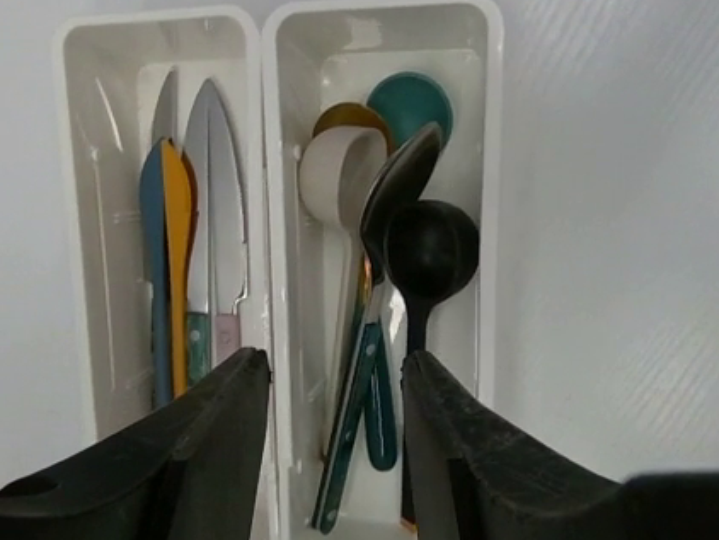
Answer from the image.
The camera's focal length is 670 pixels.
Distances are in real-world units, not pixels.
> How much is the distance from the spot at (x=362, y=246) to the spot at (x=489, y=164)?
I get 75 millimeters.
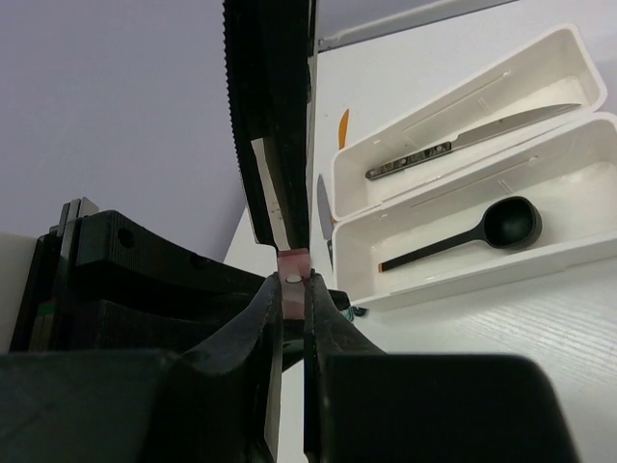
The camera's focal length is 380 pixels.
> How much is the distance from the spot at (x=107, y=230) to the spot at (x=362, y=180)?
I get 395 millimeters.
